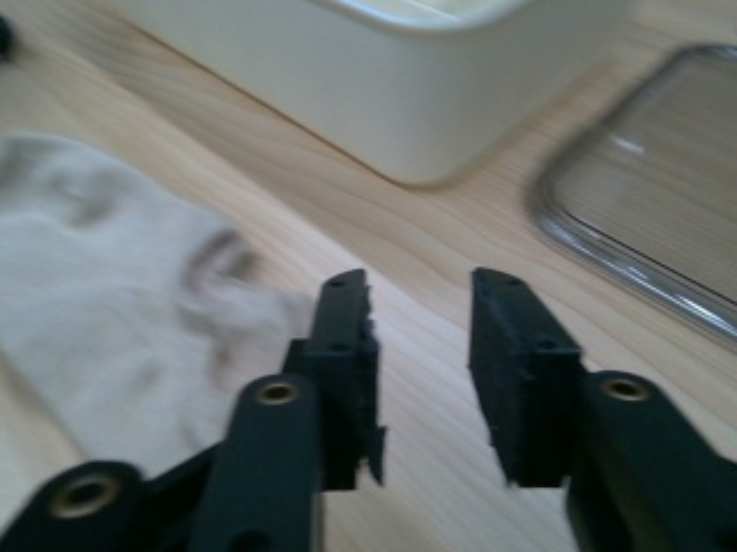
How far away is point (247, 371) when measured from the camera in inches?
6.75

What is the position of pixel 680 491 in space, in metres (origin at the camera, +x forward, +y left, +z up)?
(0.051, -0.032, -0.022)

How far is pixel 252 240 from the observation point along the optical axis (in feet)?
0.689

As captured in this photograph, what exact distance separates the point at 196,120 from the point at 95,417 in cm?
16.5

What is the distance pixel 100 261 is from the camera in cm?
20.6

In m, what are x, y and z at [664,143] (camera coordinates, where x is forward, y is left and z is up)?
(0.237, -0.143, 0.064)

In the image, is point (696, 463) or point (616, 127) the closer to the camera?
point (696, 463)

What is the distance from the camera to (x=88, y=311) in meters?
0.190

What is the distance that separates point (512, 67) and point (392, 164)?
0.062 m

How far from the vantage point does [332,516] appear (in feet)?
0.462

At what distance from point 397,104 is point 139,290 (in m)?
0.123

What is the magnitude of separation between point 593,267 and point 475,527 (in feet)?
0.356

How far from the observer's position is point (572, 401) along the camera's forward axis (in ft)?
0.238

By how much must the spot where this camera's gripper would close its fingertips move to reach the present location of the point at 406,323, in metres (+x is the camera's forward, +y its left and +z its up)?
(0.069, -0.003, -0.011)

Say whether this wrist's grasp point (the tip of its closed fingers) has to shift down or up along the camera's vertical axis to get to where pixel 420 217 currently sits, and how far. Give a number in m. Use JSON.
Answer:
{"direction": "up", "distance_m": 0.032}

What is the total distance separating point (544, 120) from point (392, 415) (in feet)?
0.581

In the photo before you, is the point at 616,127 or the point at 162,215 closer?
the point at 162,215

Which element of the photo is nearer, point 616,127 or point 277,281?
point 277,281

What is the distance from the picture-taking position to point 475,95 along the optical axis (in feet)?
0.628

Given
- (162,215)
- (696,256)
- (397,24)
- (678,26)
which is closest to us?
(397,24)

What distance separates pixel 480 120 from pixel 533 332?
0.495 feet

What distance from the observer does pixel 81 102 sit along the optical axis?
11.11 inches

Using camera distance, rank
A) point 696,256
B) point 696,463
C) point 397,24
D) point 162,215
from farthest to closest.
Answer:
point 162,215, point 696,256, point 397,24, point 696,463

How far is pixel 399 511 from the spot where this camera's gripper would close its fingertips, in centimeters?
6.7

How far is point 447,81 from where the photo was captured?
0.587 ft

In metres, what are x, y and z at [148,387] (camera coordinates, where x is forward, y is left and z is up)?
(0.169, 0.074, -0.038)

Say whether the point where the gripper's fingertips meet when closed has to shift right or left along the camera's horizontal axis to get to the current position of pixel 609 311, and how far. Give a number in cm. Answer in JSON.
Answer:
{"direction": "right", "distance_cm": 7.7}
